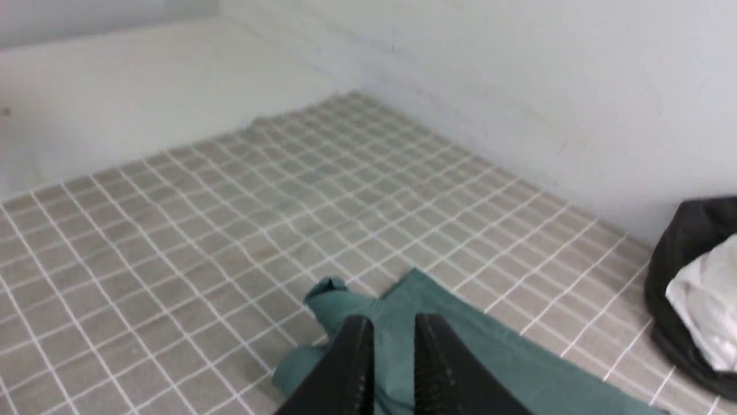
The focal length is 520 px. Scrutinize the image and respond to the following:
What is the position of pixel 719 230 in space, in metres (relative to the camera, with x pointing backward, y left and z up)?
(-0.639, -0.414, -0.016)

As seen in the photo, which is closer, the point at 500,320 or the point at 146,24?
the point at 500,320

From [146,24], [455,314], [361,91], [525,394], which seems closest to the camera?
[525,394]

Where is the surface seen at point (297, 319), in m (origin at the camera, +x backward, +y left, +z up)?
(-0.596, 0.094, -0.116)

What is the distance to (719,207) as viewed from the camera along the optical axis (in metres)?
0.660

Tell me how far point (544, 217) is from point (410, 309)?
0.308 m

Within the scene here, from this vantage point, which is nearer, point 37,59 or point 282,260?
point 282,260

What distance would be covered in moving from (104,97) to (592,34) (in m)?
0.878

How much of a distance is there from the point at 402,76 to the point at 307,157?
11.06 inches

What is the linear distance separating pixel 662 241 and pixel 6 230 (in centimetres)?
86.2

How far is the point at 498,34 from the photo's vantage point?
835 millimetres

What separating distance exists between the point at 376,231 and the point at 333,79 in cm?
57.3

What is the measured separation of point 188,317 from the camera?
0.586 metres

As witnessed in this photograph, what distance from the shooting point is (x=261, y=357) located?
549mm

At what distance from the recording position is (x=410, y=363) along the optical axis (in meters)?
0.499

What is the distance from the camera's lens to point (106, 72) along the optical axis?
43.86 inches

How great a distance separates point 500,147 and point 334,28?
1.561 feet

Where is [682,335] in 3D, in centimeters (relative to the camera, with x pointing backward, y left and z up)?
(-59.0, -34.0, -13.3)

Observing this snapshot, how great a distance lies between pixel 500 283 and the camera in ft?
2.207

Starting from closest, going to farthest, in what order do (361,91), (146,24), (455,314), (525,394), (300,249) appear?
(525,394) → (455,314) → (300,249) → (361,91) → (146,24)

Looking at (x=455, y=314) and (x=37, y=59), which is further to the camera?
(x=37, y=59)

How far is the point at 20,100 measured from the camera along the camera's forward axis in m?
0.984

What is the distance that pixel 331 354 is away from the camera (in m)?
0.096
